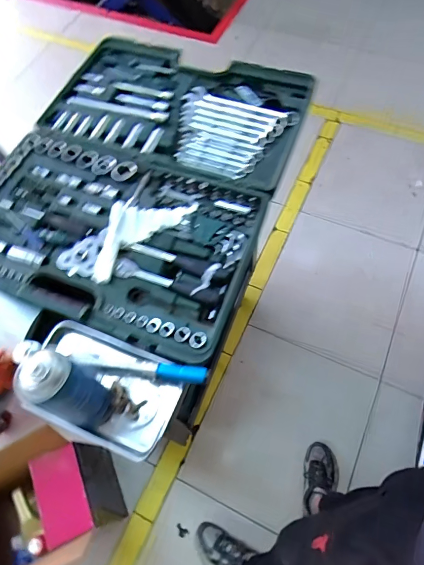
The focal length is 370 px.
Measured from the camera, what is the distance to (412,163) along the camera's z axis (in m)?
1.718

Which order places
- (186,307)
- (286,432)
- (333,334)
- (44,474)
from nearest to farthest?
(186,307) < (44,474) < (286,432) < (333,334)

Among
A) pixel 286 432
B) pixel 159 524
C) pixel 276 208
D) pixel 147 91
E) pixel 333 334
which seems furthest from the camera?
pixel 276 208

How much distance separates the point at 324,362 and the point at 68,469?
94.0 centimetres

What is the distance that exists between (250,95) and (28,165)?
482 millimetres

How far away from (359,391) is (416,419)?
0.704ft

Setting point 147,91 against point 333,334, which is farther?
point 333,334

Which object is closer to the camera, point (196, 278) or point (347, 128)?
point (196, 278)

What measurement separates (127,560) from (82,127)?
1268 mm

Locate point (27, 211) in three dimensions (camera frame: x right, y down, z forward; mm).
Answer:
(-343, -132, 699)

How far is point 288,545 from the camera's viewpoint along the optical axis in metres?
0.735

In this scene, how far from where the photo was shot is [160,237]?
65.9 centimetres

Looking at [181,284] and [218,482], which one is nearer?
[181,284]

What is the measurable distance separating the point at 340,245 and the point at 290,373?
600 millimetres

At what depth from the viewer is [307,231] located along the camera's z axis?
1655 mm

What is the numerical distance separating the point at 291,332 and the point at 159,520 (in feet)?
2.651

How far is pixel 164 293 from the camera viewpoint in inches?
24.16

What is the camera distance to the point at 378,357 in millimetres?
1421

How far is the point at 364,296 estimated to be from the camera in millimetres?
1520

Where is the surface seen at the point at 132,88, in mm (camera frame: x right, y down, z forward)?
(-166, -407, 786)

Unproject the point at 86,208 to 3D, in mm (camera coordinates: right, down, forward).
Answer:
(-235, -137, 699)

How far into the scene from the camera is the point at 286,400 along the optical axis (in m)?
1.379

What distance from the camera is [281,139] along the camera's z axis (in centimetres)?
76.8
